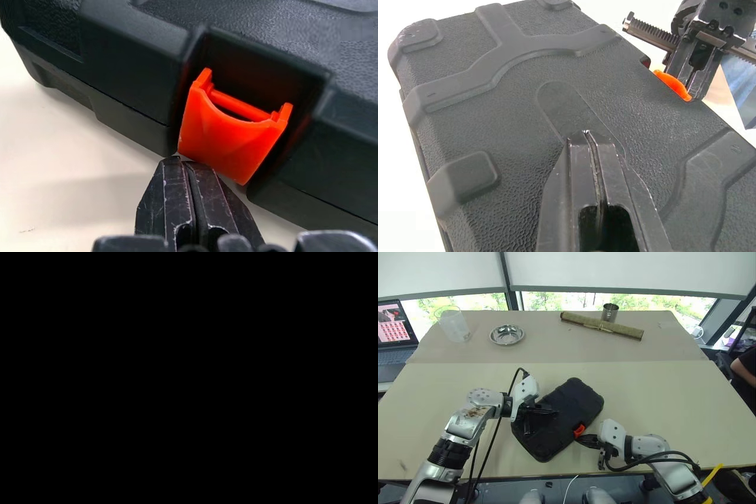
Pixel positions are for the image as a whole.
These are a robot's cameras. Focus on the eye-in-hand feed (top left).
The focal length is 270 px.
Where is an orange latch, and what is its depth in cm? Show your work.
Pixel: (234, 133)
Endpoints: (185, 109), (271, 147)
Span in pixels = sqrt((271 - 185)^2 + (147 - 109)^2) = 94 px
Real span ≈ 2.6 cm
Depth = focal length * real span / span in pixels = 270 * 2.6 / 94 = 7.5 cm
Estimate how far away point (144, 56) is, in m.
0.075
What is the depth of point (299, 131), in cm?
6.7
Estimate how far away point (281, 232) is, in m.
0.097
